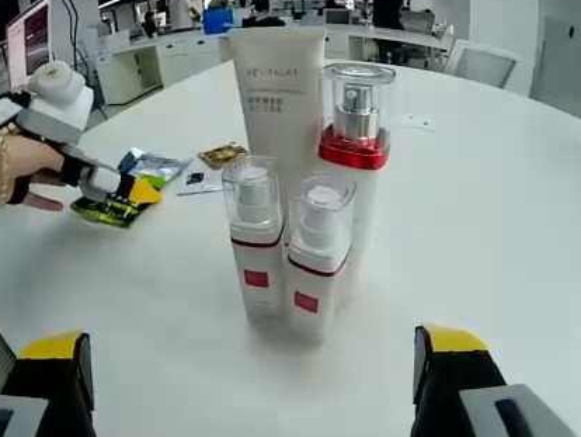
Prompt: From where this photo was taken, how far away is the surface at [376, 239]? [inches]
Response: 11.1 in

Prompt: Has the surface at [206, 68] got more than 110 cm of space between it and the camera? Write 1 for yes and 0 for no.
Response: 1

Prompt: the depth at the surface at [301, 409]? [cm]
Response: 16.3 cm

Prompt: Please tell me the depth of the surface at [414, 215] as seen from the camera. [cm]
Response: 30.6 cm

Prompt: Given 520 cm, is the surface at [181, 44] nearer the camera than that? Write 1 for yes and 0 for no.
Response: 1

